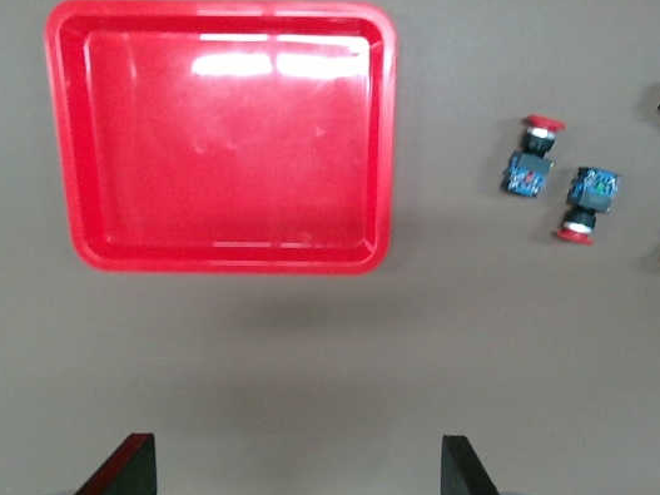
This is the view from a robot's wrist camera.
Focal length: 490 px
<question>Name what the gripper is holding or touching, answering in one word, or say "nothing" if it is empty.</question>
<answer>Nothing</answer>
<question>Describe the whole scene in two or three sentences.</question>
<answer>A shiny, empty red tray with rounded corners sits on a plain grey surface at the upper left. To its right are two small devices that look like push-button switches, each with a red cap, a black and white collar and a blue body, pointing in roughly opposite directions. Two dark gripper fingers show at the bottom edge, spread apart, and a small part of another object is just visible at the right edge.</answer>
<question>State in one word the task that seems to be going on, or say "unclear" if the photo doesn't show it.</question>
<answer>Unclear</answer>
<question>Need depth of the red buttons at (530, 158) from the camera. Answer in metres. Roughly is fine.</question>
<answer>0.49 m</answer>
<question>Depth of the red tray at (221, 158) from the viewer, in metres? Roughly is fine.</question>
<answer>0.51 m</answer>
